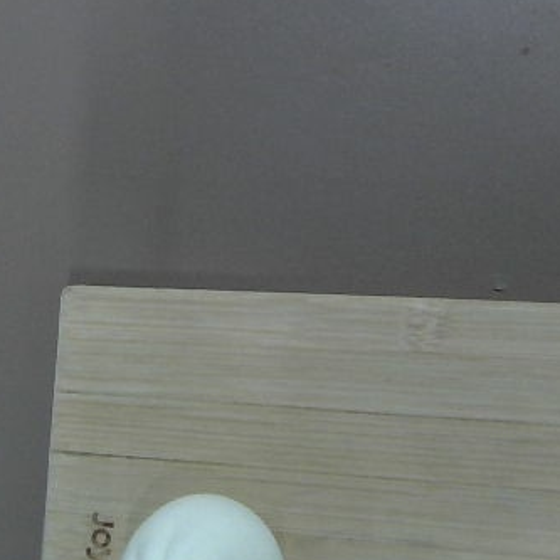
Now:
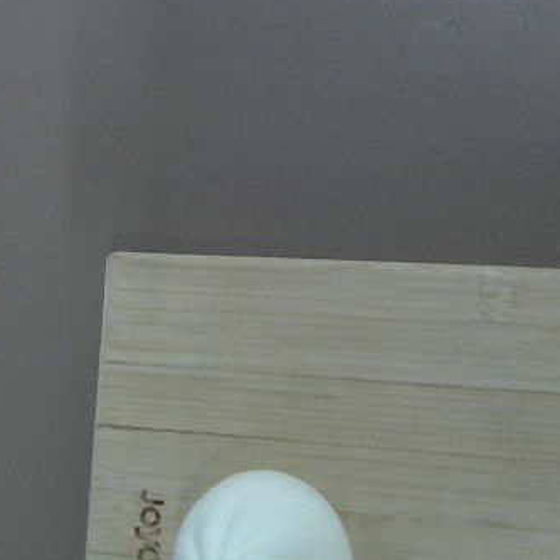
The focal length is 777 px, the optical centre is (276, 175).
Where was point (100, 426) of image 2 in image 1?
[54, 452]
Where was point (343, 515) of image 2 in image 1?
[281, 536]
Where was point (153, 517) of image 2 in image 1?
[104, 538]
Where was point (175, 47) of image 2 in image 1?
[129, 90]
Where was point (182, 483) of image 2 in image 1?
[130, 506]
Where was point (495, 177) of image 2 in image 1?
[427, 213]
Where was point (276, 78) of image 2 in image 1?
[223, 119]
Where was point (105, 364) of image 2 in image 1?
[59, 393]
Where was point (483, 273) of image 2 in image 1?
[412, 306]
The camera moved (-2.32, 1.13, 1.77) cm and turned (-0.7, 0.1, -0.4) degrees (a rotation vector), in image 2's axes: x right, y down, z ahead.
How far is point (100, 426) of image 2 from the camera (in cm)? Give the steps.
In image 1: (54, 452)
Lens distortion: small
Corrected for the turn = (54, 452) rotated by (0.7, -0.1, 0.4) degrees = (52, 440)
Shift in x = 52 - 100 = -48 px
Pixels from centre = 52 - 276 = -224 px
Depth = (focal length * move right - pixels from centre * move ahead) / shift = (777 * (-2.32) - (-224) * 1.77) / (-48) = (-1802.64 - (-396.48)) / (-48) = -1406.16 / (-48) = 29.3 cm
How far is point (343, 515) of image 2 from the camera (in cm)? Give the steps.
In image 1: (281, 536)
Lens distortion: small
Corrected for the turn = (281, 536) rotated by (0.7, -0.1, 0.4) degrees = (277, 525)
Shift in x = 277 - 343 = -66 px
Pixels from centre = 277 - 276 = 1 px
Depth = (focal length * move right - pixels from centre * move ahead) / shift = (777 * (-2.32) - 1 * 1.77) / (-66) = (-1802.64 - 1.77) / (-66) = -1804.41 / (-66) = 27.3 cm
